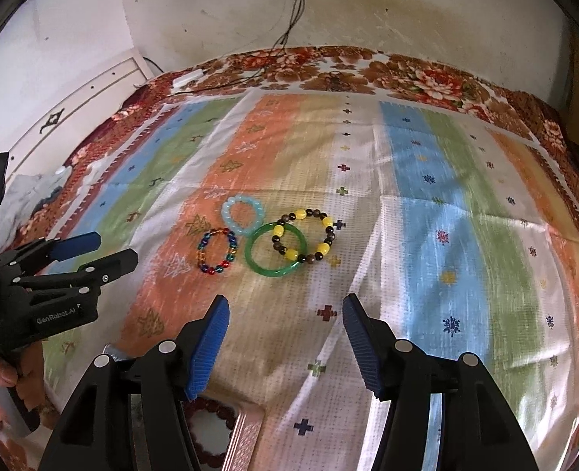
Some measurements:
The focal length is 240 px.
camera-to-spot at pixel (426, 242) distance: 260 mm
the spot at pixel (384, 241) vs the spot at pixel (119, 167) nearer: the spot at pixel (384, 241)
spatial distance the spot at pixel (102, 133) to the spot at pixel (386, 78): 1037 mm
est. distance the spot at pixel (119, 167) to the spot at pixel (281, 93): 476 mm
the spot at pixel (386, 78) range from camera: 615 mm
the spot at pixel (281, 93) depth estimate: 595 mm
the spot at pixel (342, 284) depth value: 243 mm
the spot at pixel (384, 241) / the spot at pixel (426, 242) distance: 57 mm
